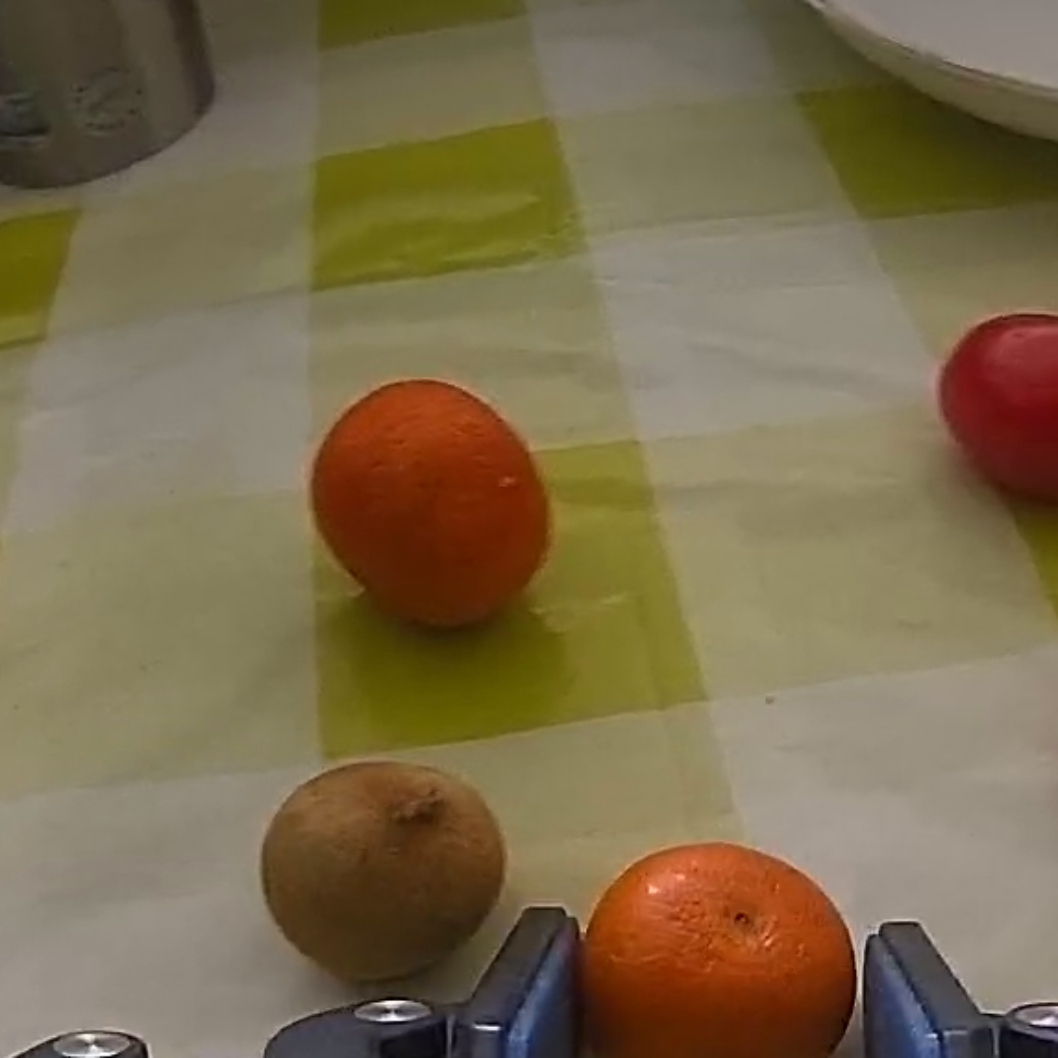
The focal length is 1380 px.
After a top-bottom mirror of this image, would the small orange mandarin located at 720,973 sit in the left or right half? right
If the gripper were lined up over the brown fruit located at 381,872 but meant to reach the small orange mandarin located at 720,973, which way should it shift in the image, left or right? right
